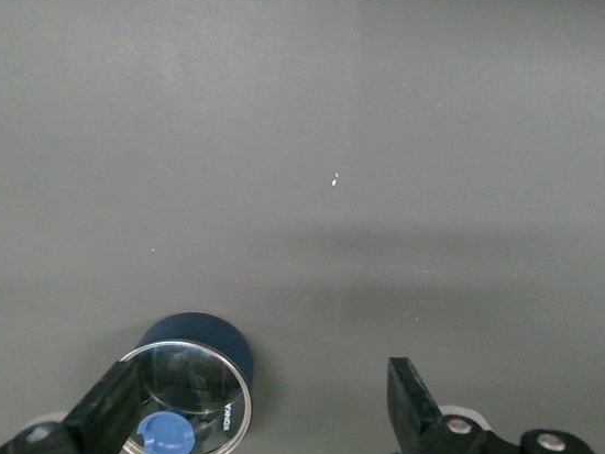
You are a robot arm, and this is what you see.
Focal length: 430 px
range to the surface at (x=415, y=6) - 46.7 centimeters
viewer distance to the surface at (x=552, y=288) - 55.2 centimeters
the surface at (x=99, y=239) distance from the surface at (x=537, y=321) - 57.0 centimeters
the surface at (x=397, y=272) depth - 54.1 centimeters
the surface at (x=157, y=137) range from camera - 49.2 centimeters
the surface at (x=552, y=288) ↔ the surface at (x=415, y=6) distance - 38.7 centimeters
